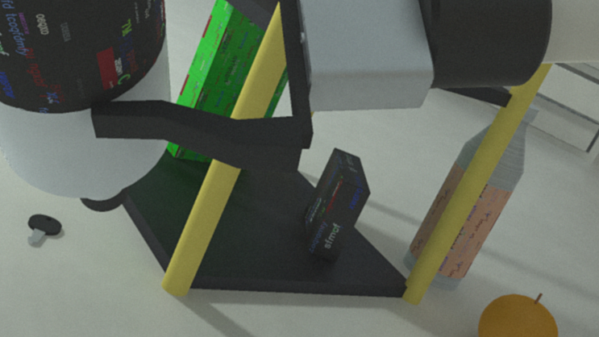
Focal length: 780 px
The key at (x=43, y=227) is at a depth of 21.9 inches.
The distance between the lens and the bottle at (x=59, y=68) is 11.3 inches.
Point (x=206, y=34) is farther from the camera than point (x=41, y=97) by 17.0 inches.
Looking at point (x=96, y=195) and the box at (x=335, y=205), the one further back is the box at (x=335, y=205).
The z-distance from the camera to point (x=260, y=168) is 12.6 inches.
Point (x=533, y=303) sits 25.9 inches from the camera.
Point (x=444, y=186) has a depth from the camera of 29.8 inches.
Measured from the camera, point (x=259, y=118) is 12.1 inches away.
